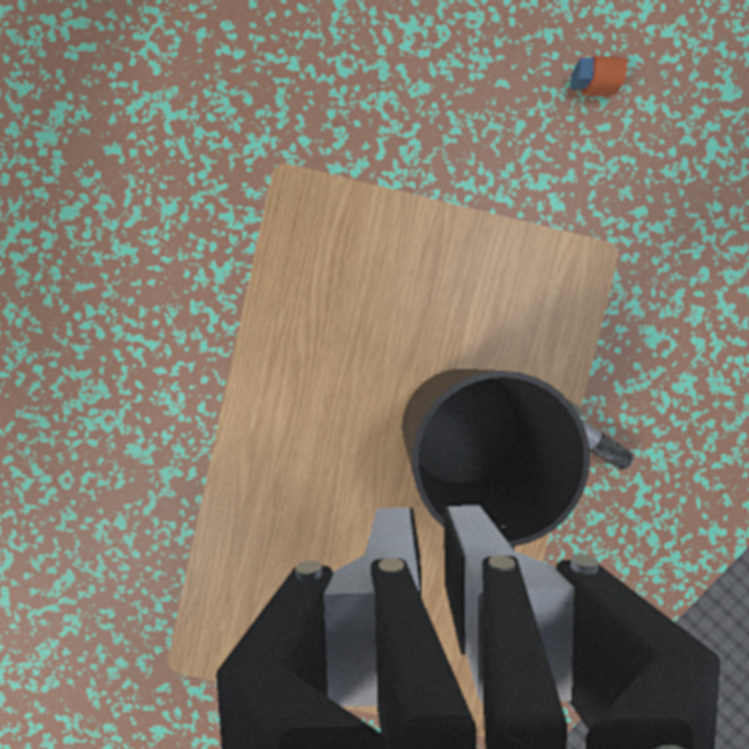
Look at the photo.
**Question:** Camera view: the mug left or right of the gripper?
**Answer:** right

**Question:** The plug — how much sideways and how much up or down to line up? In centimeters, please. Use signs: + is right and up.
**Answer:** (13.1, 22.9)

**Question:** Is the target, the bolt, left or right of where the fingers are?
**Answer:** right

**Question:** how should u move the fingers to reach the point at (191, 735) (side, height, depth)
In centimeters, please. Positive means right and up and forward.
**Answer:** (-15.8, -24.2, 18.6)

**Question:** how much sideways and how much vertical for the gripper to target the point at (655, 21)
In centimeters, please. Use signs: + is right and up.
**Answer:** (17.9, 27.8)

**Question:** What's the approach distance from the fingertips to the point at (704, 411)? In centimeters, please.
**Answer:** 20.4

